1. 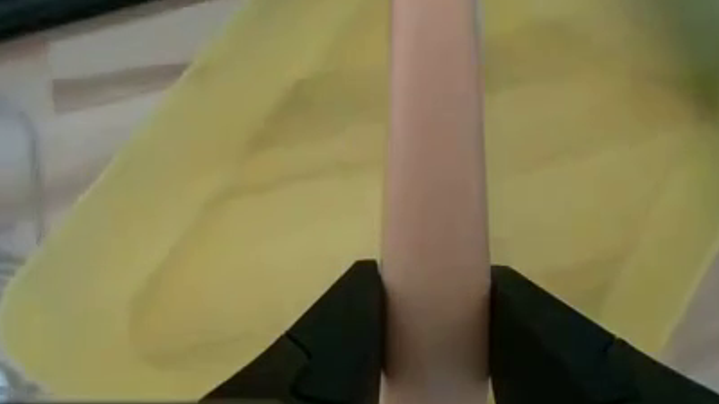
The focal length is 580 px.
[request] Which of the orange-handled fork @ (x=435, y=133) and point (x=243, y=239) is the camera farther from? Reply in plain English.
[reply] Of the orange-handled fork @ (x=435, y=133) and point (x=243, y=239), the more remote from the camera is point (x=243, y=239).
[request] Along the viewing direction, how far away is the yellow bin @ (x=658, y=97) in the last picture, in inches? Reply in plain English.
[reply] The distance from the camera to the yellow bin @ (x=658, y=97) in the last picture is 10.3 in.
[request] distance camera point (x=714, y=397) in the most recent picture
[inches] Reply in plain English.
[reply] Point (x=714, y=397) in the most recent picture has a depth from the camera of 2.4 in.
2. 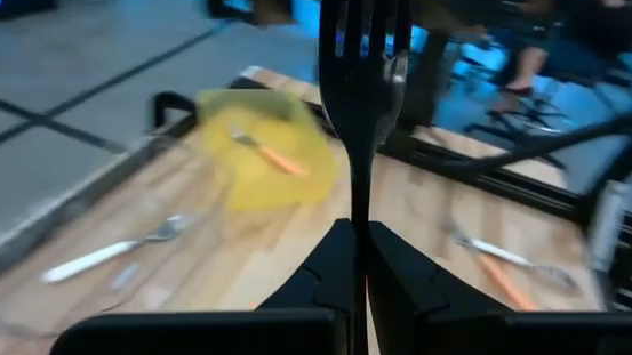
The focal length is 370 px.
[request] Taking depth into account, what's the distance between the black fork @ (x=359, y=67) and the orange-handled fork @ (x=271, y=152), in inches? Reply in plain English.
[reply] The vector from the black fork @ (x=359, y=67) to the orange-handled fork @ (x=271, y=152) has a length of 22.7 in.
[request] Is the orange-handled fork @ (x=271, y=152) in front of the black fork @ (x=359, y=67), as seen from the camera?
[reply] no
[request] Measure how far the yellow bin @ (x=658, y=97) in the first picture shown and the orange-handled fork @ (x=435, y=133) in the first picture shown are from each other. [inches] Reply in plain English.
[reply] A string stretched from the yellow bin @ (x=658, y=97) in the first picture shown to the orange-handled fork @ (x=435, y=133) in the first picture shown would measure 8.2 in.
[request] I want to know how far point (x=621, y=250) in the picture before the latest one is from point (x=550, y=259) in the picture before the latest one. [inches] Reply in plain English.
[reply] From point (x=621, y=250) in the picture before the latest one to point (x=550, y=259) in the picture before the latest one it is 1.2 in.
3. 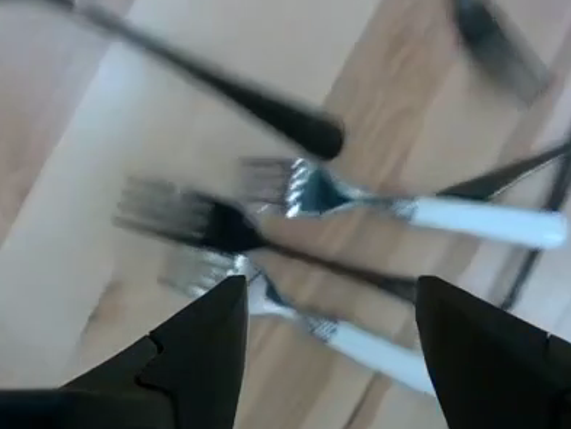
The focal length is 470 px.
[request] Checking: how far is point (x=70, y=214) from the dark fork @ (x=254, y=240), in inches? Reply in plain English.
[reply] The vector from point (x=70, y=214) to the dark fork @ (x=254, y=240) has a length of 3.0 in.
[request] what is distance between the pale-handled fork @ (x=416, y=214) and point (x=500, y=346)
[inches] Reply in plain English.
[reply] The straight-line distance between the pale-handled fork @ (x=416, y=214) and point (x=500, y=346) is 5.9 in.
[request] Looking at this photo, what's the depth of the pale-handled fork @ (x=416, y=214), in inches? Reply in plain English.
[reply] In this image, the depth of the pale-handled fork @ (x=416, y=214) is roughly 8.5 in.
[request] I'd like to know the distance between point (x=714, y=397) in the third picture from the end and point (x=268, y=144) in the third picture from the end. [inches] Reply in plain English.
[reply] The distance separating point (x=714, y=397) in the third picture from the end and point (x=268, y=144) in the third picture from the end is roughly 9.1 in.
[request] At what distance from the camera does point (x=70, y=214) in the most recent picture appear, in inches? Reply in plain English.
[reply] In camera coordinates, point (x=70, y=214) in the most recent picture has a depth of 7.5 in.
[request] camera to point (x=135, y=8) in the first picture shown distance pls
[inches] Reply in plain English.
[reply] Point (x=135, y=8) in the first picture shown appears at a camera distance of 11.6 in.
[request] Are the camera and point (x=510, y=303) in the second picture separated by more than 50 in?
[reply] no
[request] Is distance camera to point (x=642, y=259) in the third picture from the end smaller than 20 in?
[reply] yes
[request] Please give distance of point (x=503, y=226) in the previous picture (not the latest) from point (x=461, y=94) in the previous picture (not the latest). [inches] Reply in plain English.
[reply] The distance from point (x=503, y=226) in the previous picture (not the latest) to point (x=461, y=94) in the previous picture (not the latest) is 110.5 in.
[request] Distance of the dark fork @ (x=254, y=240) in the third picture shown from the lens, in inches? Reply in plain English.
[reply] The distance between the lens and the dark fork @ (x=254, y=240) in the third picture shown is 8.1 in.
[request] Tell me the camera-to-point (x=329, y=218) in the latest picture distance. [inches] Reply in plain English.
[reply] The distance from the camera to point (x=329, y=218) in the latest picture is 8.4 in.
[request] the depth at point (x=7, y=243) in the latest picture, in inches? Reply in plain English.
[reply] The range from the camera to point (x=7, y=243) in the latest picture is 7.4 in.
